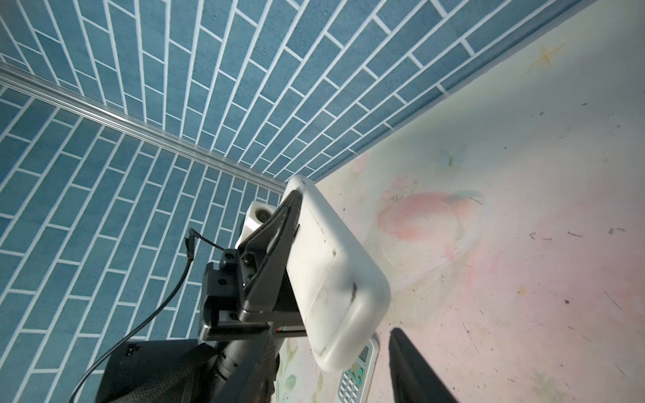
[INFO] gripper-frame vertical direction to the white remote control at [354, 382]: down
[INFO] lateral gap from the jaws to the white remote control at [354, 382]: 4.4 cm right
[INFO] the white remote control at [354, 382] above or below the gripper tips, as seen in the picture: below
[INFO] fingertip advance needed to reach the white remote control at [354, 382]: 14.3 cm
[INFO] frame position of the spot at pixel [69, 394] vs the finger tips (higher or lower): lower
